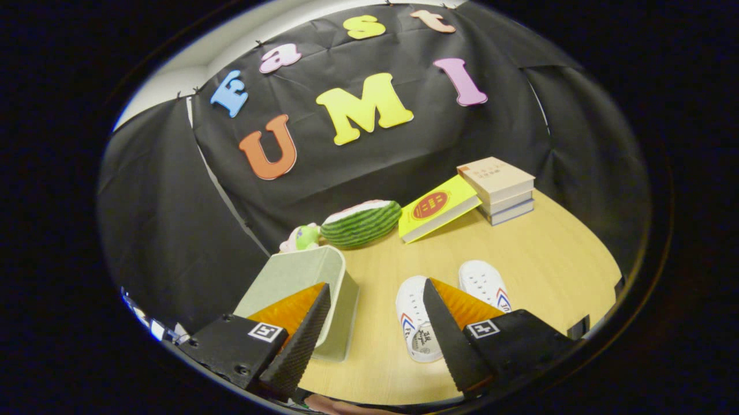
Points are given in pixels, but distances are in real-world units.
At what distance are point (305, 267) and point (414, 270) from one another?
0.970ft

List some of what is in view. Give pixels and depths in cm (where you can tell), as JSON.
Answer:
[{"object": "watermelon-slice plush", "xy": [361, 222], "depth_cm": 59.1}, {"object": "pale green storage box", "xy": [291, 276], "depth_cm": 48.8}, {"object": "yellow book", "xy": [436, 208], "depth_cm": 56.4}, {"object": "wooden table", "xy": [537, 253]}]

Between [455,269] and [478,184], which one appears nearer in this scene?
[455,269]

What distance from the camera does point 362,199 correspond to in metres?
0.837

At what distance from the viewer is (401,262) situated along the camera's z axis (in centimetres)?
51.9

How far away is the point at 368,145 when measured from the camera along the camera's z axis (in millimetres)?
734

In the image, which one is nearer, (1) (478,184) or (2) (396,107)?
(1) (478,184)

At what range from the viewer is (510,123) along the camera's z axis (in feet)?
1.977

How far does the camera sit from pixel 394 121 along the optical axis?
0.683 m

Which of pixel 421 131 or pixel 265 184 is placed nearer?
pixel 421 131

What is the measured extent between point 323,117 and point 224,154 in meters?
0.651

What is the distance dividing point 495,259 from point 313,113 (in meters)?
0.905

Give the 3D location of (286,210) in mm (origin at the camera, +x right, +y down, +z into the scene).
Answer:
(-452, 3, 881)

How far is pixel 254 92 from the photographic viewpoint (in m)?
0.610

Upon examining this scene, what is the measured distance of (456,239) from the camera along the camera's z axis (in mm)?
523

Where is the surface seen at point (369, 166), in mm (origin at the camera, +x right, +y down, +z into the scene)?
(-21, -211, 772)

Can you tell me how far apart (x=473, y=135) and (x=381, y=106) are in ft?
1.373

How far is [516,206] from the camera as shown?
447 mm
